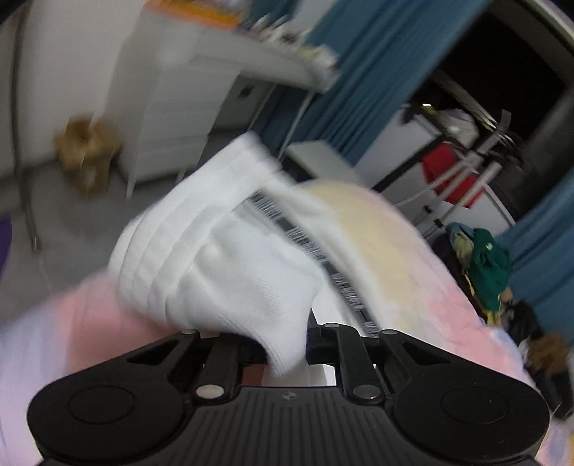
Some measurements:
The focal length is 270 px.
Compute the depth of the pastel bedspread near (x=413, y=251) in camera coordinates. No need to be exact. 56 cm
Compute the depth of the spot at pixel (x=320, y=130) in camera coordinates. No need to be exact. 181 cm
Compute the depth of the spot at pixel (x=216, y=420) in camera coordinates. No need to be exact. 5 cm
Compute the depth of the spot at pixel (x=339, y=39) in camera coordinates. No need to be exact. 145 cm
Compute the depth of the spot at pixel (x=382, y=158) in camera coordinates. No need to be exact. 176 cm
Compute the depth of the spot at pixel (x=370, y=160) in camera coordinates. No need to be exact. 181 cm
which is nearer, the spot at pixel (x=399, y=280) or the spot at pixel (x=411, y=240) The spot at pixel (x=399, y=280)
